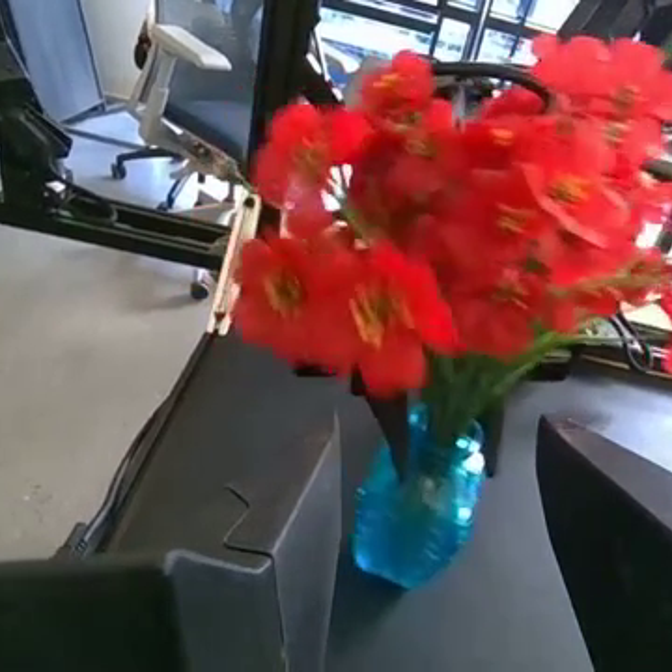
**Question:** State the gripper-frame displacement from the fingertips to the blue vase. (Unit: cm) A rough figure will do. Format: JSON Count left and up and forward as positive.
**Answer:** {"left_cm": 0, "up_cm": -15, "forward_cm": 18}

